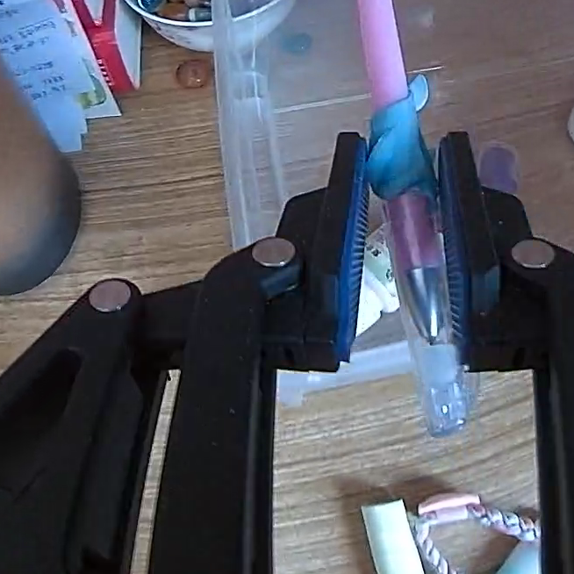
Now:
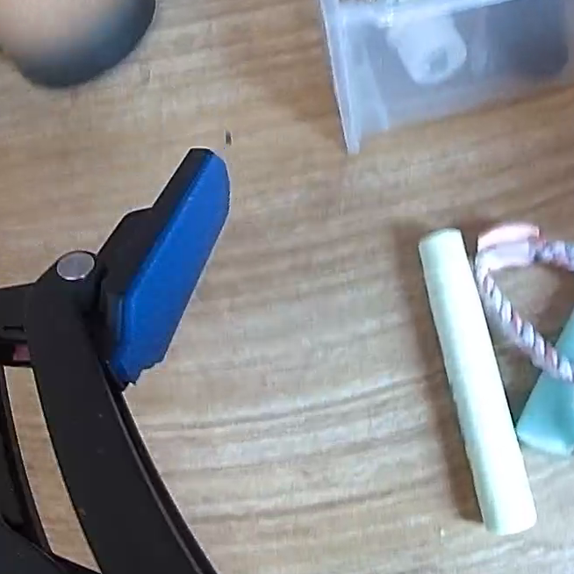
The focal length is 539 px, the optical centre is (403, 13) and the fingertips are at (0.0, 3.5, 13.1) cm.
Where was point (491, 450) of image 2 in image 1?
out of view
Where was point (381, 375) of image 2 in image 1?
out of view
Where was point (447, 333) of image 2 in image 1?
out of view
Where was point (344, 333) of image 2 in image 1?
[291, 569]
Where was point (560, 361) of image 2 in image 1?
out of view
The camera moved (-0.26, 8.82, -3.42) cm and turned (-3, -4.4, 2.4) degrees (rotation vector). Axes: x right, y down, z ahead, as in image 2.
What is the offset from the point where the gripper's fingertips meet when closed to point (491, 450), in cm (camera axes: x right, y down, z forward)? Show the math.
Same point in image 1: out of view, so can't triangulate
Estimated depth ≈ 11.6 cm
Right of the camera ≈ 2.6 cm
Down from the camera ≈ 12.7 cm
From the fingertips = (right, down, depth) − fingertips = (2.6, 12.7, 11.6) − (0.0, 3.5, 13.1) = (2.6, 9.2, -1.5) cm
Would closing now pinch that exact spot? no
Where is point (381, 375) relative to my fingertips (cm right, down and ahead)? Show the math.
Same point in image 1: out of view, so can't triangulate
Estimated depth ≈ 14.6 cm
Right of the camera ≈ -0.7 cm
Down from the camera ≈ 11.8 cm
From the fingertips = (right, down, depth) − fingertips = (-0.7, 11.8, 14.6) − (0.0, 3.5, 13.1) = (-0.7, 8.3, 1.5) cm
Would closing now pinch that exact spot? no
